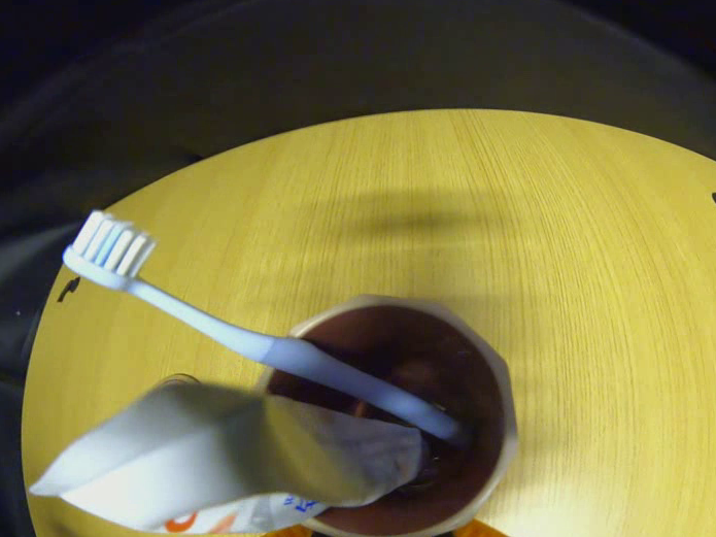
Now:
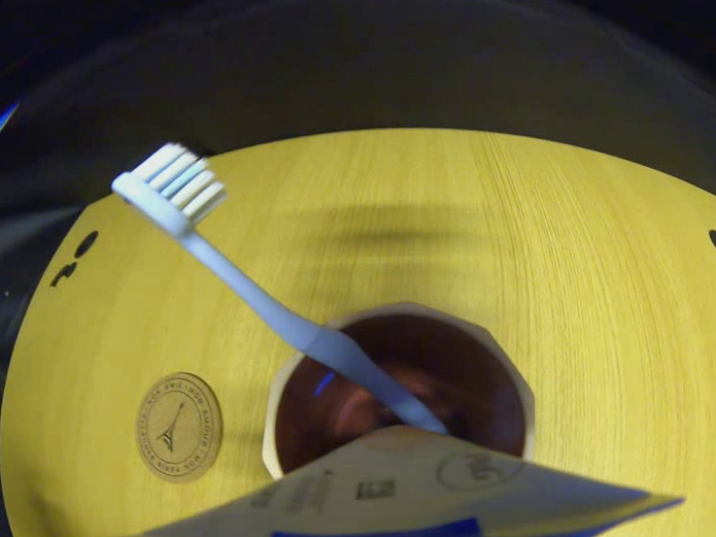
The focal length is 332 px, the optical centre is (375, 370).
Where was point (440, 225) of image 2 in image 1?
[424, 209]
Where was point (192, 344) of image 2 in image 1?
[188, 348]
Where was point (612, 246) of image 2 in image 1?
[608, 213]
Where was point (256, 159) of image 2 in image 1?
[239, 161]
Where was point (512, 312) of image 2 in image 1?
[504, 289]
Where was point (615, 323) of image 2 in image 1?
[619, 293]
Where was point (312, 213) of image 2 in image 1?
[295, 208]
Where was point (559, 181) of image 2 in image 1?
[546, 152]
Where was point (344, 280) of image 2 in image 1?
[329, 271]
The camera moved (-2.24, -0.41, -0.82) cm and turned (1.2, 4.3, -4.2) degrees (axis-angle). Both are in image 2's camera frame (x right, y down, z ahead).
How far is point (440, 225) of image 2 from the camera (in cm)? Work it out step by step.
Same point in image 1: (424, 209)
Lens distortion: too large to triangulate
Estimated depth ≈ 24.1 cm
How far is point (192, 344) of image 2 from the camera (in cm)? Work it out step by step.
Same point in image 1: (188, 348)
Lens distortion: too large to triangulate
Estimated depth ≈ 24.3 cm
